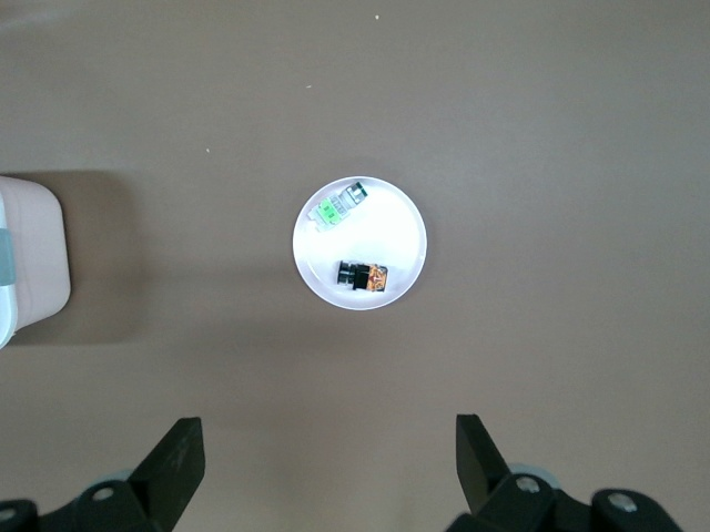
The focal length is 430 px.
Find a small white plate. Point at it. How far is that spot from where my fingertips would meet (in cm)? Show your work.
Where the fingertips would meet: at (329, 423), depth ≈ 16.4 cm
Small white plate: at (383, 232), depth ≈ 60.4 cm
Ahead = object depth − fingertip depth = 60.4 − 16.4 = 44.0 cm
Right of the fingertips ≈ 4.7 cm
Down from the fingertips ≈ -11.0 cm
Straight-line distance = √(ahead² + right² + down²) = √(44.0² + 4.7² + (-11.0)²) = 45.6 cm
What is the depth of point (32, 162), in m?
0.616
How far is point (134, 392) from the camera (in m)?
0.651
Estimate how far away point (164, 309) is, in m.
0.634
